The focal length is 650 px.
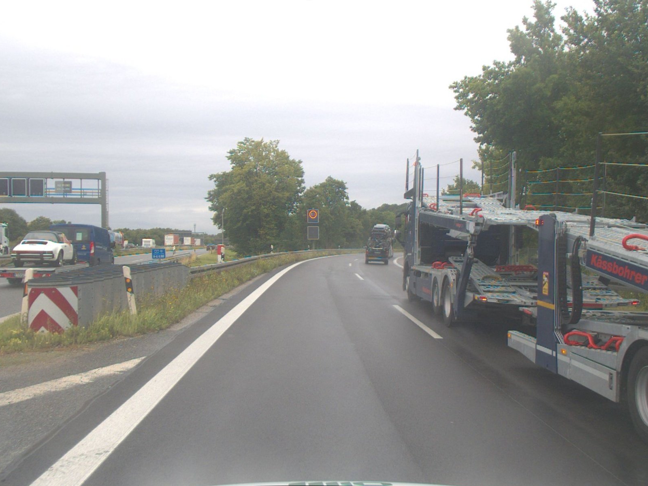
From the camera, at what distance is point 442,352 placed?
9633 mm

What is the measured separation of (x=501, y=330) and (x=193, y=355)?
5010 millimetres

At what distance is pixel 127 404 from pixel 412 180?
43.3ft

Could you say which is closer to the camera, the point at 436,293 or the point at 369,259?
the point at 436,293

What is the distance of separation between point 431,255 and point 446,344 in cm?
635

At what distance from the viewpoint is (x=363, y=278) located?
3074 centimetres

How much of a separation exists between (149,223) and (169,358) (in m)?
15.0

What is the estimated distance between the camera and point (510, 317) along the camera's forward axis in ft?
34.9

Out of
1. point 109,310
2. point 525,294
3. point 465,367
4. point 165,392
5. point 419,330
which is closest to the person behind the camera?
point 165,392

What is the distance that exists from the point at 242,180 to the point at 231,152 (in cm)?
502

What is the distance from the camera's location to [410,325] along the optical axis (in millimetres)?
13138

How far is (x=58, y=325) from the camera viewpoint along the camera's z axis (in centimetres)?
960

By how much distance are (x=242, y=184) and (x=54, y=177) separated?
3124 cm

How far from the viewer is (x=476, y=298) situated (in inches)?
424

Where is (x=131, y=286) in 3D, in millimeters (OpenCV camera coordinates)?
(-3410, 728, 11471)

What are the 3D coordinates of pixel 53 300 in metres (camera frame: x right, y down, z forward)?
(-4.01, 0.82, 9.57)

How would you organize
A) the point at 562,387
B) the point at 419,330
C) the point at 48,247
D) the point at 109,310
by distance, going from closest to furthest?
the point at 562,387
the point at 109,310
the point at 419,330
the point at 48,247

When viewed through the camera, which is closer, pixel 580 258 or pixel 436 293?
pixel 580 258

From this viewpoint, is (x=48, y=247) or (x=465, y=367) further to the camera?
(x=48, y=247)

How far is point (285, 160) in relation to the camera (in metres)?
51.9

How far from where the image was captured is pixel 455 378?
309 inches

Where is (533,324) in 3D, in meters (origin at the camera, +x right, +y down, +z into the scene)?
(3.37, 1.25, 10.66)

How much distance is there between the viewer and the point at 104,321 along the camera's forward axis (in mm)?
10125
